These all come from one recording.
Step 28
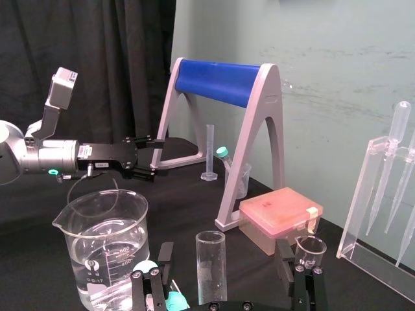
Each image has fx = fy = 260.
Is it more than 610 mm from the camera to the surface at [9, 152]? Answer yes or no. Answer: No
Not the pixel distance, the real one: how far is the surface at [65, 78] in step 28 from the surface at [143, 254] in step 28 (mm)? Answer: 248 mm
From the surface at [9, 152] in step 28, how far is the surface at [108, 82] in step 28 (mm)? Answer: 725 mm
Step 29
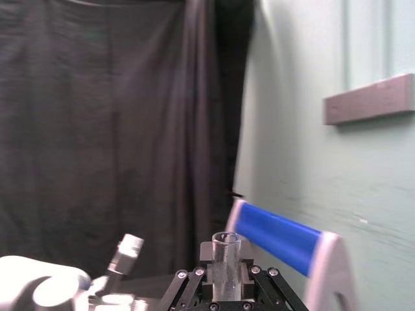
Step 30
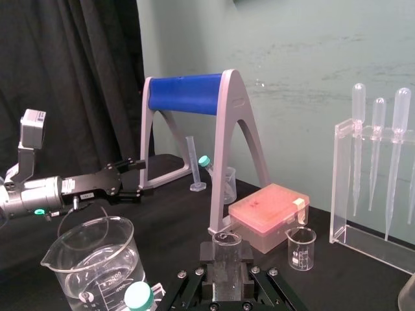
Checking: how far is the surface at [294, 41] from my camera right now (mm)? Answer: 693 mm
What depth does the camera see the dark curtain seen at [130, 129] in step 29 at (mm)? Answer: 1234 mm
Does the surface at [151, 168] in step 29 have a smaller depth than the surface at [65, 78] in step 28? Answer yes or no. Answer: No
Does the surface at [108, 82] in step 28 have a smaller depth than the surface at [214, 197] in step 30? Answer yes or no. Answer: No
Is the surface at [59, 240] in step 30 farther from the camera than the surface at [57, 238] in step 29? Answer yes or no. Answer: No
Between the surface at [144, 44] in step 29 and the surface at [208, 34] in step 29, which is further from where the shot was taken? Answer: The surface at [144, 44] in step 29
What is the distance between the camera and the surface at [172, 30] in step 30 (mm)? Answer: 1118 mm
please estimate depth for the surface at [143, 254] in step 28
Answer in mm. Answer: 295 mm
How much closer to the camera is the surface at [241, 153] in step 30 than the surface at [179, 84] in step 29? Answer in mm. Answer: 171 mm
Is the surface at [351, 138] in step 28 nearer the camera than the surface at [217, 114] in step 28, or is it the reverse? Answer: The surface at [351, 138] in step 28
